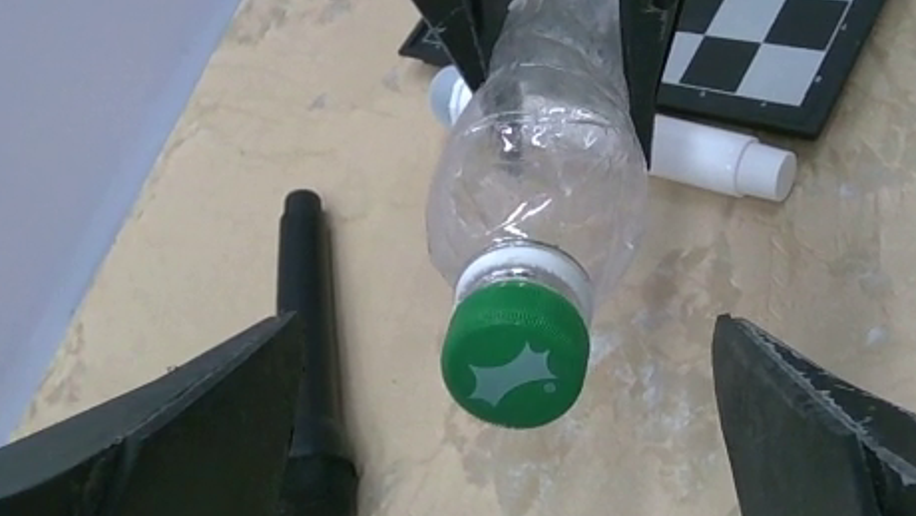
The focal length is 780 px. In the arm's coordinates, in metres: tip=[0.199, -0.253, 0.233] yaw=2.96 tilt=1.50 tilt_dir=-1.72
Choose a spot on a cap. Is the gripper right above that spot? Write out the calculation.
Cap: at (518, 353)
Where the gripper would land: (527, 360)
Gap right in the picture ≈ -0.001 m
Gap up in the picture ≈ 0.002 m
Picture right, in the arm's axes = (cos(yaw), sin(yaw)) = (cos(2.96), sin(2.96)) = (-0.984, 0.181)
Picture up, in the arm's axes = (-sin(yaw), cos(yaw)) = (-0.181, -0.984)
Move = gap right × picture right + gap up × picture up = -0.001 × (-0.984, 0.181) + 0.002 × (-0.181, -0.984) = (0.001, -0.002) m
New position = tip + move = (0.199, -0.253) + (0.001, -0.002) = (0.200, -0.255) m
Length of the move = √(0.001² + (-0.002)²) = 0.002 m
Lined up (within 0.02 m)? 0.002 < 0.02, so yes
